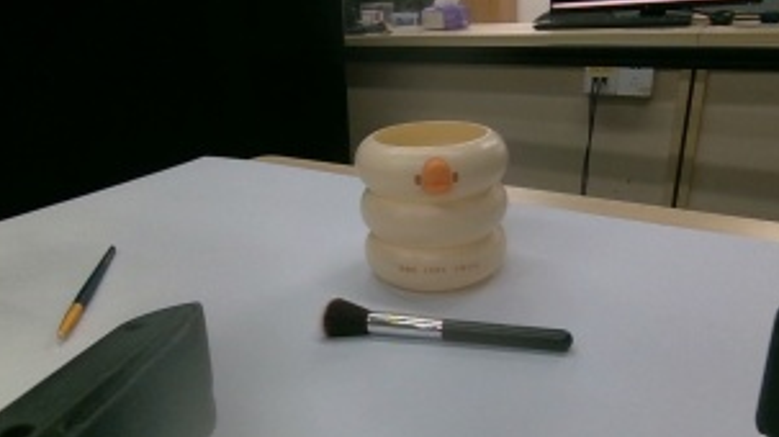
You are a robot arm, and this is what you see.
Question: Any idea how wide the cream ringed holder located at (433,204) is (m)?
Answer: 0.097 m

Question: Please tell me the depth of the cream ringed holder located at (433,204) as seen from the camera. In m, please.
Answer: 0.351 m

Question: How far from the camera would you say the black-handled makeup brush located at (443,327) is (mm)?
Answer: 328 mm

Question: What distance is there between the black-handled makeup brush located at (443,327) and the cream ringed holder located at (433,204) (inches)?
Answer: 3.1 in

